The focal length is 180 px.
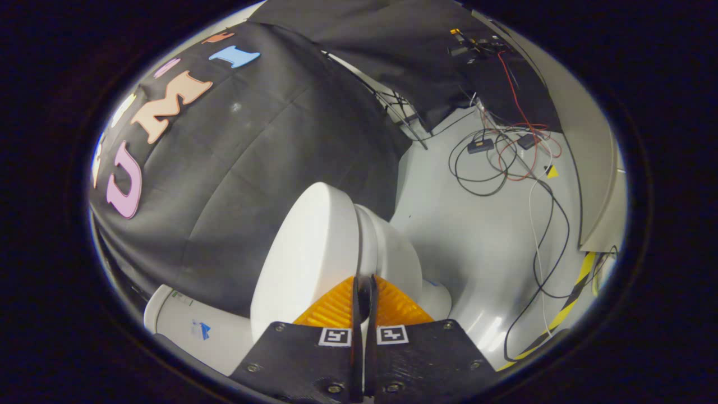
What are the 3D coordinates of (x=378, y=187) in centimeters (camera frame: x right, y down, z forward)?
(7.0, -11.5, 84.4)

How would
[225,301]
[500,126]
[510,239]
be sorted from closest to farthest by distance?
1. [510,239]
2. [225,301]
3. [500,126]

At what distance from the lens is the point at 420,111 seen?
3.241 feet

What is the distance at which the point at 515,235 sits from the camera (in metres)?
0.389

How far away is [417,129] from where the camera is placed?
45.37 inches

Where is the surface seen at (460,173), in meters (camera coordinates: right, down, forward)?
(0.407, -0.172, 0.684)

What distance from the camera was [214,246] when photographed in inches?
18.99

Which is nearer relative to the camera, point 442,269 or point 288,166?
point 442,269

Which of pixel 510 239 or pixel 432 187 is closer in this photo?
pixel 510 239

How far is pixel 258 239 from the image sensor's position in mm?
578

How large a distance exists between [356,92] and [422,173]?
597mm

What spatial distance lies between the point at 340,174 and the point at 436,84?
87.2 centimetres

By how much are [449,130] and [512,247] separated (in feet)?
2.725

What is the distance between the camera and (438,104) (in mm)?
920

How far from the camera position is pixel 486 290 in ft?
1.234

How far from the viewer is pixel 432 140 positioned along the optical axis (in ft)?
3.166

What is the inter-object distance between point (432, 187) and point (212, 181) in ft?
2.891

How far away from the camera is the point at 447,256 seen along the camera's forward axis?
21.29 inches

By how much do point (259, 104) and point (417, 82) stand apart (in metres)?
0.870

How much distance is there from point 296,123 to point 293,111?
64 mm

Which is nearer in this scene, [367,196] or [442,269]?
[442,269]

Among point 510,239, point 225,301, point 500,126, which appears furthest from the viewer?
point 500,126

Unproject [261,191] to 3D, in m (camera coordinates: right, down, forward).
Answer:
(-0.353, -0.071, 0.568)
